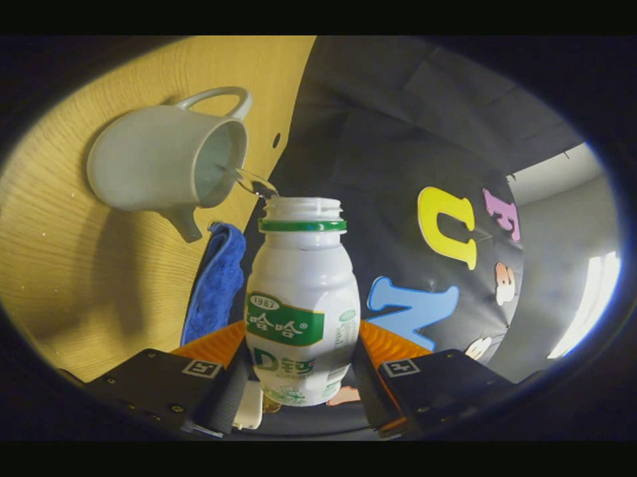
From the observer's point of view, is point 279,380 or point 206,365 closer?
point 206,365

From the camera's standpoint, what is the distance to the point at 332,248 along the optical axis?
0.090 m

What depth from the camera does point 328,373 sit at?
0.293 ft

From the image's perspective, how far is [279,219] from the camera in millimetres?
86

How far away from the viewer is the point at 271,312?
0.259 ft

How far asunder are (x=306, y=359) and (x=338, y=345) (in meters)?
0.018

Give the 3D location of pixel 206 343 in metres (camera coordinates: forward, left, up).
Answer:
(0.083, 0.061, -0.066)

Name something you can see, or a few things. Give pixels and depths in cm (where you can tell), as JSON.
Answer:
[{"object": "blue cloth", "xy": [214, 282]}, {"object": "light wooden table", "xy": [81, 279]}, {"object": "green label", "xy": [302, 315], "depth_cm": 7.7}, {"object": "short spout", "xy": [184, 222]}]

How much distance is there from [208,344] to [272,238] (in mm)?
77

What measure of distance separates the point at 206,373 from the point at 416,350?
0.106 meters

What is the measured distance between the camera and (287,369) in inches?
3.22

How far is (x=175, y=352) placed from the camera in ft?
0.213

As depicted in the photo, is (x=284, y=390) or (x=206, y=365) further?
(x=284, y=390)

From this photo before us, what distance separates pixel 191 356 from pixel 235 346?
2.7cm

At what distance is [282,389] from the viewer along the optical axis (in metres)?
0.086

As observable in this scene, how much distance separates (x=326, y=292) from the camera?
0.081 metres

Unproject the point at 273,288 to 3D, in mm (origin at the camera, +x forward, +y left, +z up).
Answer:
(80, 19, -24)
